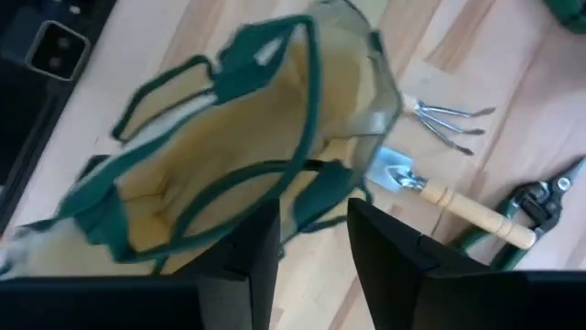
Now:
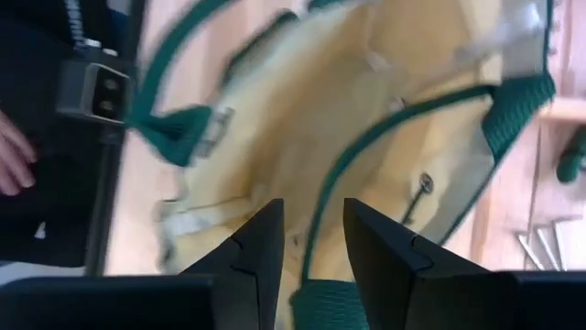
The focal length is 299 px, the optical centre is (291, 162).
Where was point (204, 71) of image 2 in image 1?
[163, 59]
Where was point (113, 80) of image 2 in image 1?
[68, 39]
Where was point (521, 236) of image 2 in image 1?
hidden
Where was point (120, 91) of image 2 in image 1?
[73, 51]
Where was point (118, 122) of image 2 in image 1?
[62, 79]
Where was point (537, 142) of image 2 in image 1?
[433, 227]
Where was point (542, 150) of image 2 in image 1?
[434, 236]
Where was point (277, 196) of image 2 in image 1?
[190, 198]
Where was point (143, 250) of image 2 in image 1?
[55, 203]
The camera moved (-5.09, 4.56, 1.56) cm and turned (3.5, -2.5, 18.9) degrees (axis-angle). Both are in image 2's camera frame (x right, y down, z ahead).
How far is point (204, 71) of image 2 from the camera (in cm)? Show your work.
Match in image 1: (163, 59)
Lens distortion: small
Without the rotation = (163, 59) rotated by (-3.5, 2.5, -18.9) degrees = (157, 123)
Parallax in y = 123 - 71 = 52 px
Pixels from centre = 123 - 162 = -39 px
Depth = (focal length * move down - pixels from centre * move ahead) / parallax = (299 * 4.56 - (-39) * 1.56) / 52 = (1363.44 - (-60.84)) / 52 = 1424.28 / 52 = 27.4 cm
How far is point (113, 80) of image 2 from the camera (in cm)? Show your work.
Match in image 1: (68, 39)
Lens distortion: small
Without the rotation = (68, 39) rotated by (-3.5, 2.5, -18.9) degrees = (67, 135)
Parallax in y = 135 - 80 = 55 px
Pixels from centre = 135 - 162 = -27 px
Depth = (focal length * move down - pixels from centre * move ahead) / parallax = (299 * 4.56 - (-27) * 1.56) / 55 = (1363.44 - (-42.12)) / 55 = 1405.56 / 55 = 25.6 cm
